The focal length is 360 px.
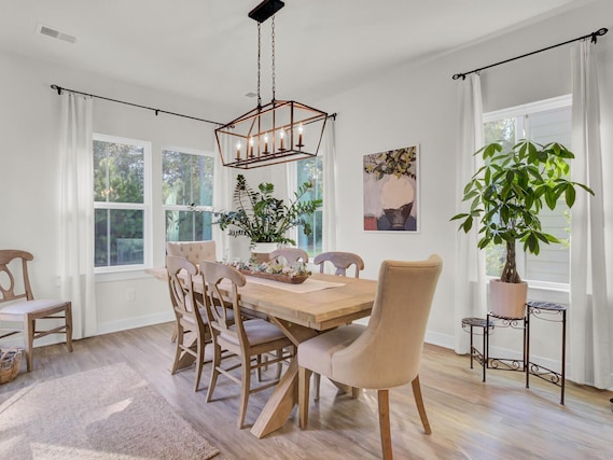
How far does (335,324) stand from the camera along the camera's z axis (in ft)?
6.17

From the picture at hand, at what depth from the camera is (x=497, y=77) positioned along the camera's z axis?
3.22 m

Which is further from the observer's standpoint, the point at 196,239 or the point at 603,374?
the point at 196,239

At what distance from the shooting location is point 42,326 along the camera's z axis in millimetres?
3612

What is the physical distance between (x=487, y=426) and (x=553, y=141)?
229 cm

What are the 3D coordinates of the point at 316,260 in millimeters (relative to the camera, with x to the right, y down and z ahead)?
(88, 280, 3356)

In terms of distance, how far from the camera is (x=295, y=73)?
393cm

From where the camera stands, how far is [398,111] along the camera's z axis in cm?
388

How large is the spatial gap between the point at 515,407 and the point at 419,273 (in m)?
1.47

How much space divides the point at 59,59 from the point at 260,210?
8.43 feet

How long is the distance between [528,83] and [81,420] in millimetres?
4135

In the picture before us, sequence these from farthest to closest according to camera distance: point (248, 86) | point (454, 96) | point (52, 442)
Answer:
point (248, 86)
point (454, 96)
point (52, 442)

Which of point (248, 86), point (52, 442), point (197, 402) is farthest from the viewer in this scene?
point (248, 86)

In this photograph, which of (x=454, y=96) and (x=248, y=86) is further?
(x=248, y=86)

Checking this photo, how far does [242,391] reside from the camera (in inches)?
88.4

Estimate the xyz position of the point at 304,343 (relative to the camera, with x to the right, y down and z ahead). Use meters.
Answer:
(-0.01, 0.67, 2.15)

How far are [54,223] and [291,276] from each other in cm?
276

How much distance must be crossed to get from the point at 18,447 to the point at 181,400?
90 centimetres

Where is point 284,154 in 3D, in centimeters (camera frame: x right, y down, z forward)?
(-17, -59, 281)

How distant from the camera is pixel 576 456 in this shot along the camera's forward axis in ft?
6.35

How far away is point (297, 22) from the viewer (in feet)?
9.52

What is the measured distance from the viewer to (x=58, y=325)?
3.72 meters

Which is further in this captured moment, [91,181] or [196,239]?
[196,239]
